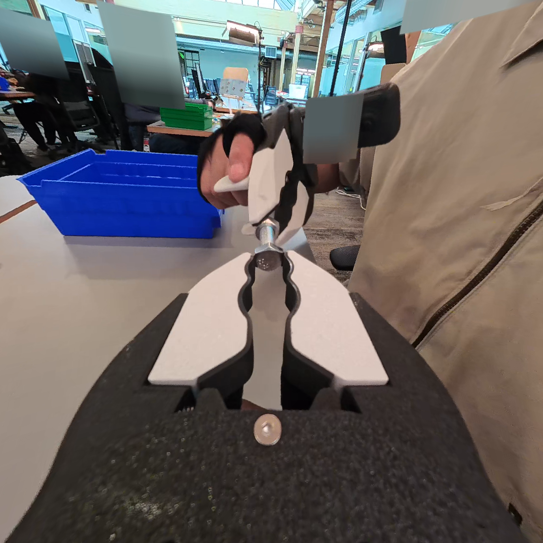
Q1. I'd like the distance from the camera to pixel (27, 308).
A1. The depth is 28.5 centimeters.

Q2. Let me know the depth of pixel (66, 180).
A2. 42.5 centimeters or so.

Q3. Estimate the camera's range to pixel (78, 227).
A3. Its depth is about 40.2 centimeters.

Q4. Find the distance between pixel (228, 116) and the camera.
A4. About 196.5 centimeters from the camera.

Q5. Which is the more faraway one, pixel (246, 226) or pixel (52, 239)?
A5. Pixel (52, 239) lies farther out.

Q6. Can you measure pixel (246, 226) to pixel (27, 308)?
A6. roughly 30.4 centimeters

